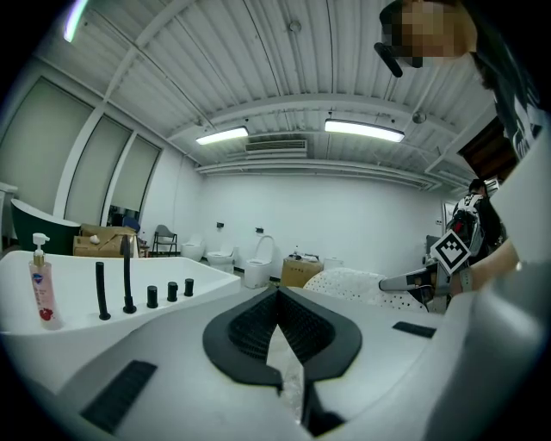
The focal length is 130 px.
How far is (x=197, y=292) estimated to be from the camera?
0.625 meters

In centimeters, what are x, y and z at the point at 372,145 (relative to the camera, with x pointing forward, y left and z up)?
(198.1, -190.0, 149.8)

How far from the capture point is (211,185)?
3.664 metres

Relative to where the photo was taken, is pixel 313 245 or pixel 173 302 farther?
pixel 313 245

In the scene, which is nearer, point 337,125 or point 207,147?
point 337,125

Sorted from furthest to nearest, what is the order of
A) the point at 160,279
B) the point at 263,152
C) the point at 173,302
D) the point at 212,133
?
the point at 263,152, the point at 212,133, the point at 160,279, the point at 173,302

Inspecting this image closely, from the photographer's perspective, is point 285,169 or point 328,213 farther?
point 285,169

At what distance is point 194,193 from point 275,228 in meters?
2.708

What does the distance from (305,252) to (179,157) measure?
4.065 m

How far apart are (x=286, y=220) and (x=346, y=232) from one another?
1.332 metres

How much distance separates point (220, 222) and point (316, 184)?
2.633 metres

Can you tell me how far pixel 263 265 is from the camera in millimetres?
2282

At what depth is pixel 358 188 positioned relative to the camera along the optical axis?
259.3cm

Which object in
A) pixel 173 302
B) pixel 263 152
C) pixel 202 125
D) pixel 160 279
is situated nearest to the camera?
pixel 173 302

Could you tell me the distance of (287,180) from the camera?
9.970 feet

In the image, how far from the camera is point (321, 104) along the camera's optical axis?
1.323m

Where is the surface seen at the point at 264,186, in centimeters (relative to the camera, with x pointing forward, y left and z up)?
(317.0, 27.3, 87.0)

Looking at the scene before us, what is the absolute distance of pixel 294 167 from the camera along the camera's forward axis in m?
2.696

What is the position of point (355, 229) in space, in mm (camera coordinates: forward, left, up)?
(2493, -1706, -179)

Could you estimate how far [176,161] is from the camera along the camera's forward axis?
2784 mm

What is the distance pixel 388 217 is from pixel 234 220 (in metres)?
3.676

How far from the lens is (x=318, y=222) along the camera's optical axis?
8.901 ft

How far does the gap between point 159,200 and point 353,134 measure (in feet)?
14.518
